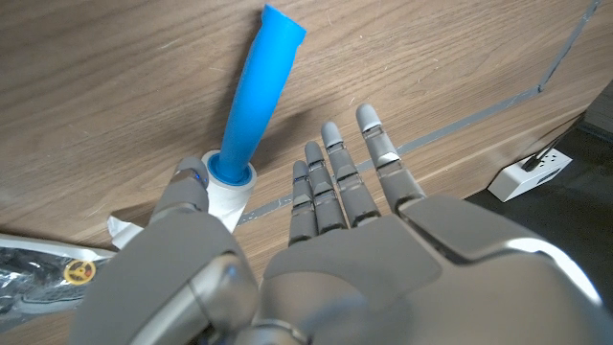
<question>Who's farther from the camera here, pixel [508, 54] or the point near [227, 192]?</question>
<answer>Pixel [508, 54] is the more distant one.</answer>
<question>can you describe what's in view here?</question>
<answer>a grey robot hand is reaching over a wood-grain surface, next to a bright blue tube-like thing sticking out of something white and round. there's some clear or silvery plastic with a yellow round mark at the lower left, and a white power strip with a plug in it on the right. grey tape runs across the surface.</answer>
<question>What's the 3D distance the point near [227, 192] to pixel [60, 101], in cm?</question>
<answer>Around 11.9cm, point to point.</answer>
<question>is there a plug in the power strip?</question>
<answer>yes, a dark plug is in it.</answer>
